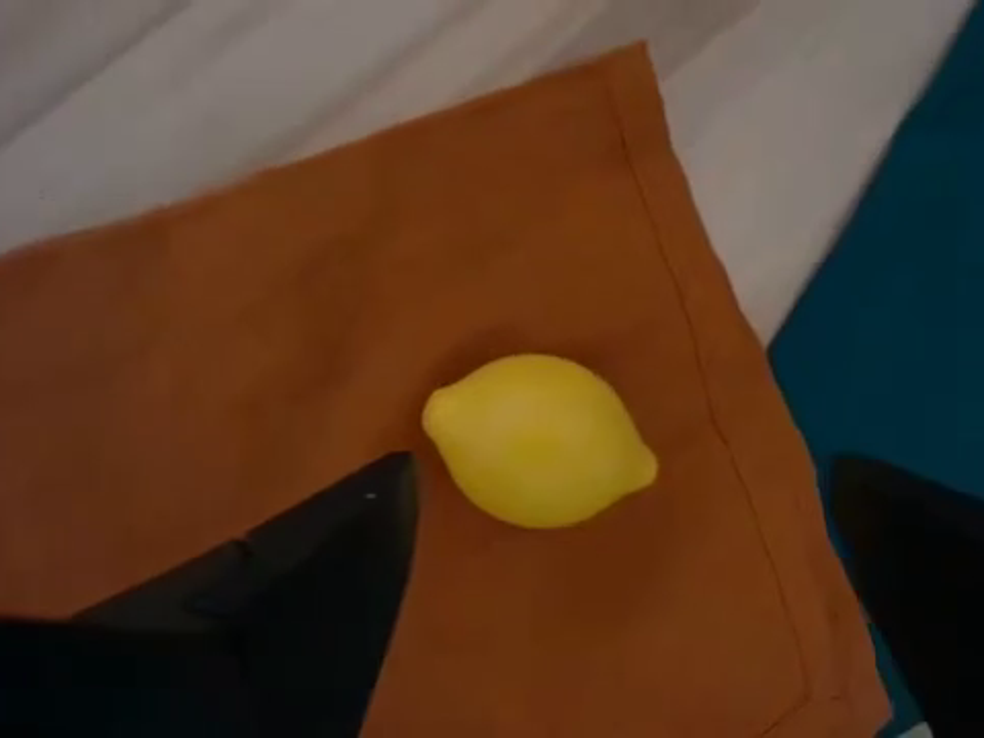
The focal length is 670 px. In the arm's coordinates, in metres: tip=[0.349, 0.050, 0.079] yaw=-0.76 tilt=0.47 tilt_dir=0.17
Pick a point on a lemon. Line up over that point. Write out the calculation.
Lemon: at (538, 439)
Spot straight below the gripper: (548, 461)
Offset right in the image ≈ -0.003 m
Offset up in the image ≈ 0.006 m
Image right, in the arm's axes = (cos(yaw), sin(yaw)) = (cos(-0.76), sin(-0.76)) = (0.725, -0.689)
Image up, in the arm's axes = (-sin(yaw), cos(yaw)) = (0.689, 0.725)
Move = offset right × image right + offset up × image up = -0.003 × (0.725, -0.689) + 0.006 × (0.689, 0.725) = (0.002, 0.006) m
New position = tip + move = (0.349, 0.050) + (0.002, 0.006) = (0.351, 0.056) m
Length of the move = √(0.002² + 0.006²) = 0.006 m
Lined up already (within 0.02 m)? 0.006 < 0.02, so yes
